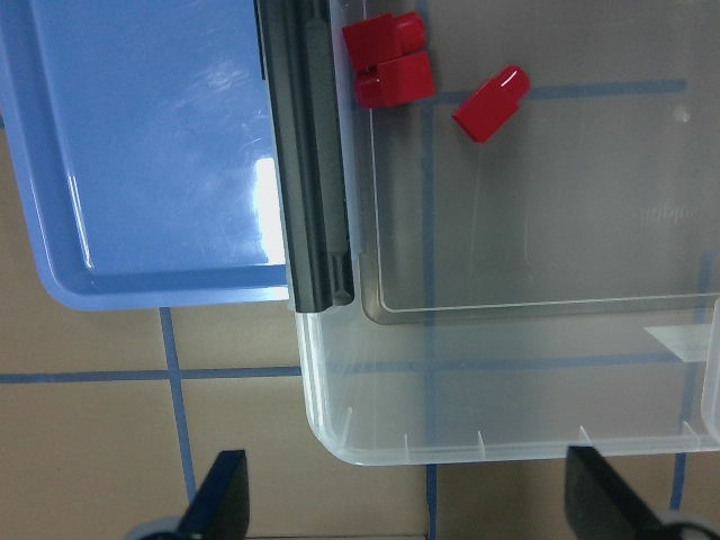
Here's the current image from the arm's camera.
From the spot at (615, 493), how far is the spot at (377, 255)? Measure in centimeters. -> That's roughly 34.5 cm.
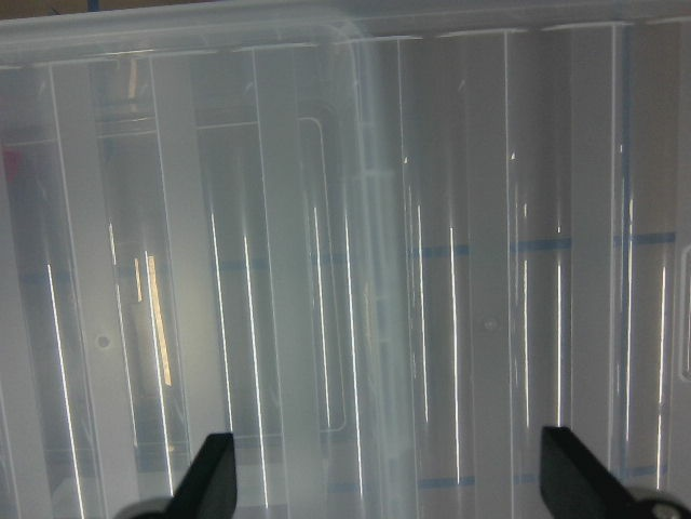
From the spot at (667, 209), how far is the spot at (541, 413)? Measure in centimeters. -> That's roughly 23.4 cm.
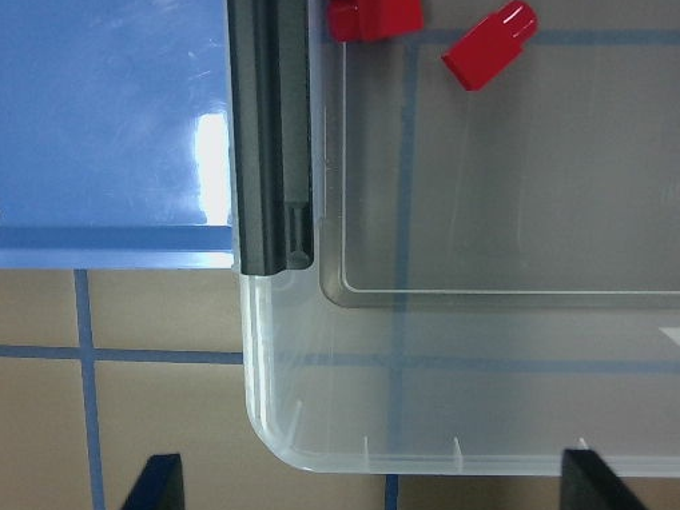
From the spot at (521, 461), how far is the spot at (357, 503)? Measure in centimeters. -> That's roughly 23.2 cm.
